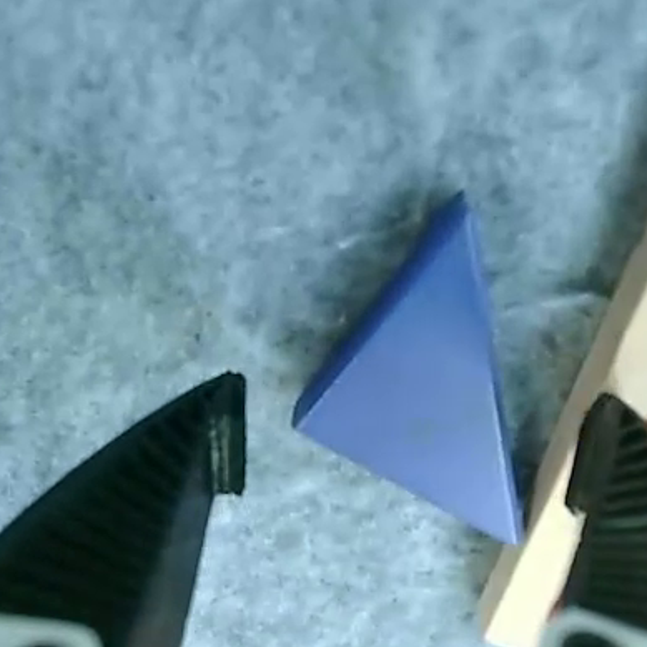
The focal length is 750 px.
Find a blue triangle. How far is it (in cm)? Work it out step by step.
Position in the image: (404, 396)
Edge pixels: (299, 398), (494, 367)
Apparent size = sqrt((494 - 299)^2 + (398 - 367)^2) = 197 px
True size ≈ 3.3 cm
Depth = focal length * true size / apparent size = 750 * 3.3 / 197 = 12.6 cm
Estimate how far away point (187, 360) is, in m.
0.128
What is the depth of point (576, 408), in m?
0.121
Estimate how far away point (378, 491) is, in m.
0.138
